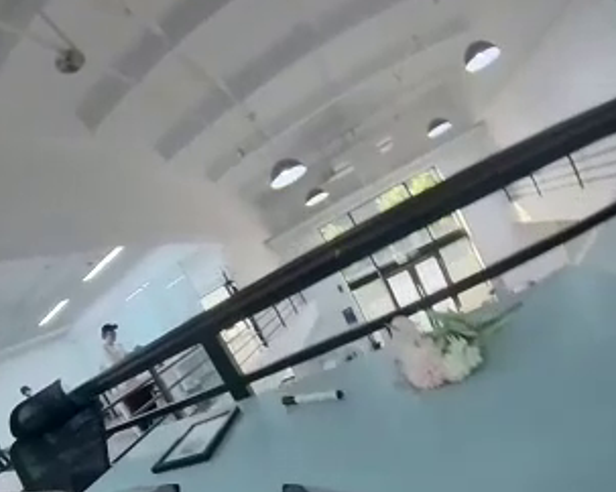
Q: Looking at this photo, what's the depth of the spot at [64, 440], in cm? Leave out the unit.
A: 76.2
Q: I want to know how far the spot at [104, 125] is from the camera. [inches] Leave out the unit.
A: 127.5
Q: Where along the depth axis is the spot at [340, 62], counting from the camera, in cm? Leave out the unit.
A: 469.6
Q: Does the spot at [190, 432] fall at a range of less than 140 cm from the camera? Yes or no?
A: Yes
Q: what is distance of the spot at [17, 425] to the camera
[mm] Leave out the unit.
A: 719
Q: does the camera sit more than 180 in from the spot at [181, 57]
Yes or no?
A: No
